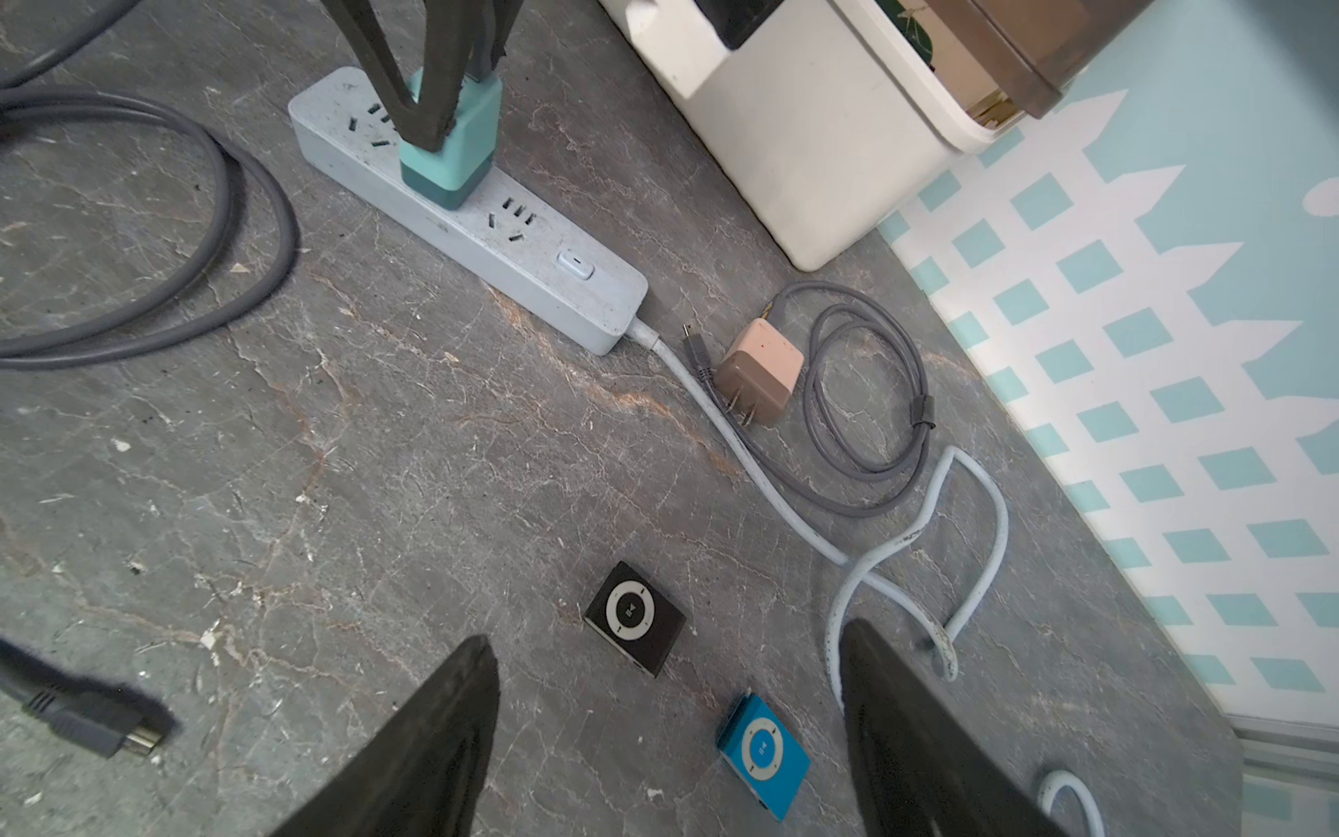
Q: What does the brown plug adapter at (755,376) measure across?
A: roughly 0.044 metres
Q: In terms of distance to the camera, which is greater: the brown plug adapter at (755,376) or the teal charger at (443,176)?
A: the brown plug adapter
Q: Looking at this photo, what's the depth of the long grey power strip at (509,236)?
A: roughly 0.228 metres
